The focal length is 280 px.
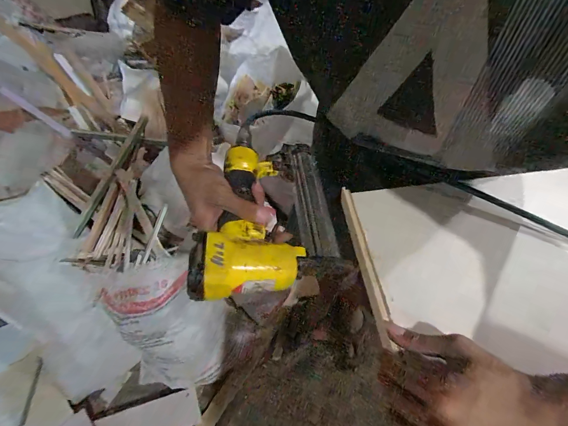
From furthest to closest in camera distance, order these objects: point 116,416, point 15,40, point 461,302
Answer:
point 15,40, point 116,416, point 461,302

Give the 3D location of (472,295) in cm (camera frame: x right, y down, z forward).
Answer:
(20.4, 8.9, 30.6)

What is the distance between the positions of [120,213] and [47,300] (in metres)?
0.407

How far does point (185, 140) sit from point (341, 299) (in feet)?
3.212

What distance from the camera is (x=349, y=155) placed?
40.1 cm

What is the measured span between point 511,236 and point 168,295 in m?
0.749

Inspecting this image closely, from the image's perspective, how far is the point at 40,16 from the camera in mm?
1372

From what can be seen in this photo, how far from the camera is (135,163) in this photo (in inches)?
30.22

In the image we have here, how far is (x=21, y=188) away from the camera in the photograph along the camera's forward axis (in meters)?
0.774

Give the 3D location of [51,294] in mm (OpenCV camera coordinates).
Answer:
(-732, 257, 890)

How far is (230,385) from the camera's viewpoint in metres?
0.983

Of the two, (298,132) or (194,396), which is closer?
(298,132)

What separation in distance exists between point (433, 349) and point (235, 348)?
3.008 ft

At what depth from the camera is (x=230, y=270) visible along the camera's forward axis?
26.8cm

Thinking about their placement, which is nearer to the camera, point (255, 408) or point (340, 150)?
point (340, 150)

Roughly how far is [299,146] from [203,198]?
17.8 cm

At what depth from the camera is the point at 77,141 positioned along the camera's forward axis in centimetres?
86.5

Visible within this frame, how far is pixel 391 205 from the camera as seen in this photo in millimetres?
420

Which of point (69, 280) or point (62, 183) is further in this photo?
point (69, 280)

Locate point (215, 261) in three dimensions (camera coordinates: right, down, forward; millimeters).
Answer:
(-65, 46, 266)

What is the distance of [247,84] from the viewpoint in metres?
0.977

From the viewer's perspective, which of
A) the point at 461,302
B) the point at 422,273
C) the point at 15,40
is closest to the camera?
the point at 461,302

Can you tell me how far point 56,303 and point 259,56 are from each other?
3.460 ft
